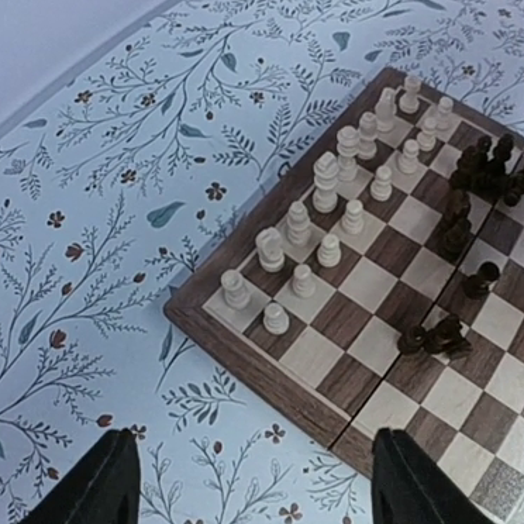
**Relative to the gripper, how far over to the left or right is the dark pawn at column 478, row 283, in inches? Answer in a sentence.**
I'd say 5.6 in right.

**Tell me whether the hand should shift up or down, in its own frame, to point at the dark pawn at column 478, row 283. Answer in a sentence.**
The gripper should go down.

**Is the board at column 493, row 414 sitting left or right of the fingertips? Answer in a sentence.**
It's right for the board.

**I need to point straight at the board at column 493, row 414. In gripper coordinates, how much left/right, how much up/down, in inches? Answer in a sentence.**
Shift 5.8 in right and 5.3 in down.

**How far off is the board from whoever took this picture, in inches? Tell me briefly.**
Somewhere near 10.0 in.

